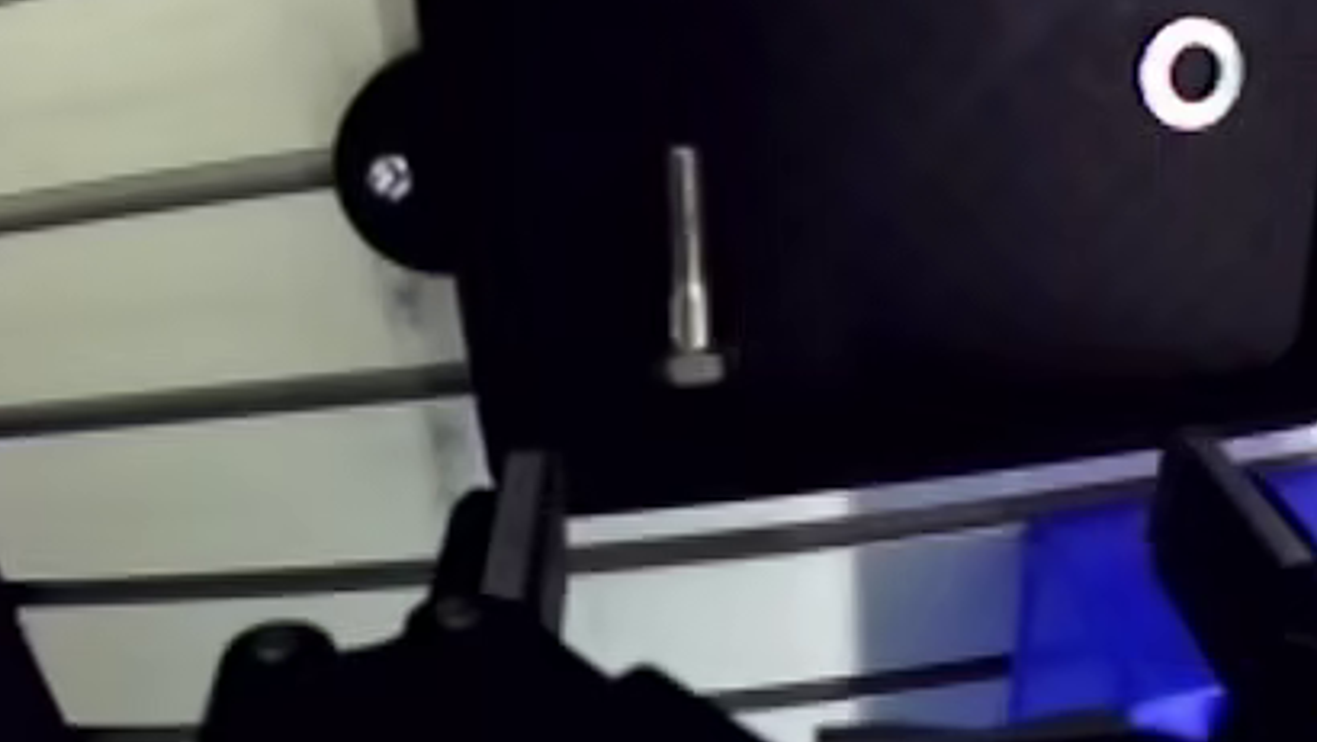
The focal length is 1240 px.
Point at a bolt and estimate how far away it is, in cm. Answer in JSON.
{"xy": [695, 268], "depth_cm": 23.6}
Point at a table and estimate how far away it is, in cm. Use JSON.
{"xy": [133, 75], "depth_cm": 23.0}
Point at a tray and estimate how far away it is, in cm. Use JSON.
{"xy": [897, 107], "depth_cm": 23.6}
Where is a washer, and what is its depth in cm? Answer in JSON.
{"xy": [1190, 72], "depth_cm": 23.3}
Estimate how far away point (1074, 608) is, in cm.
25.4
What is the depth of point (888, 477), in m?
0.26
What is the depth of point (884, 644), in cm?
30.0
